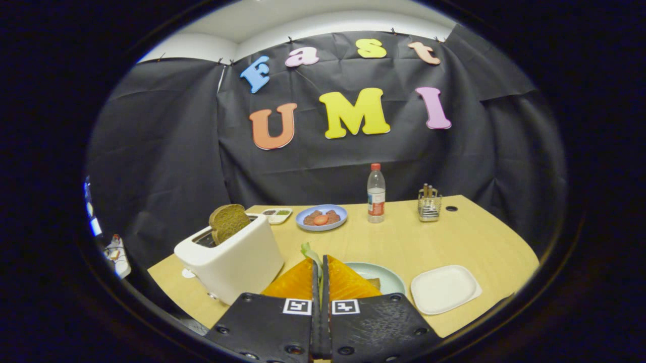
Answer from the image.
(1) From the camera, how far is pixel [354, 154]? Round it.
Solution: 33 inches
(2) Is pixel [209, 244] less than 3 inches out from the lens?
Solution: No
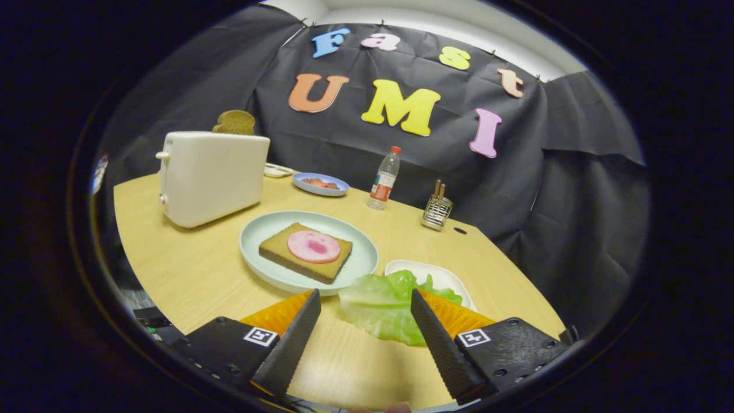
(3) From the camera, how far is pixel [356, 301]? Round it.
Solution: 6 inches
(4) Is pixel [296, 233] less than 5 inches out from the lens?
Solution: No
